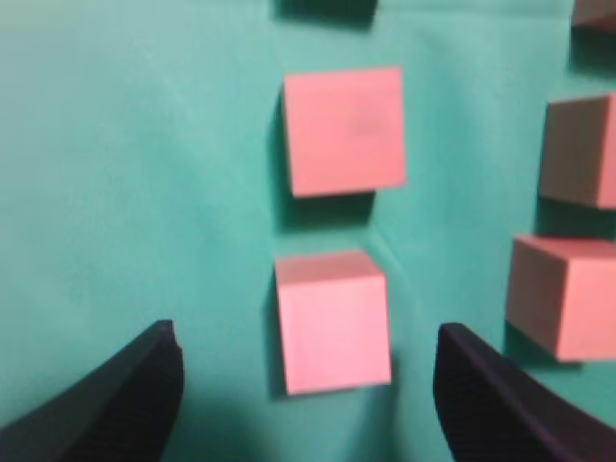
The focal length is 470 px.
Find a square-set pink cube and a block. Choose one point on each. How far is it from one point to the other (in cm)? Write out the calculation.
Square-set pink cube: pixel (332, 295), depth ≈ 12.8 cm
Block: pixel (578, 168), depth ≈ 14.1 cm
Gap in the image plane ≈ 8.1 cm
Depth gap = 14.1 - 12.8 = 1.3 cm
Distance = √(gap in the image plane² + depth gap²) = √(8.1² + 1.3²) = 8.2 cm
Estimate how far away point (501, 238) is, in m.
0.16
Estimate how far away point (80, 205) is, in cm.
14.6
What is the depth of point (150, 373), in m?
0.10
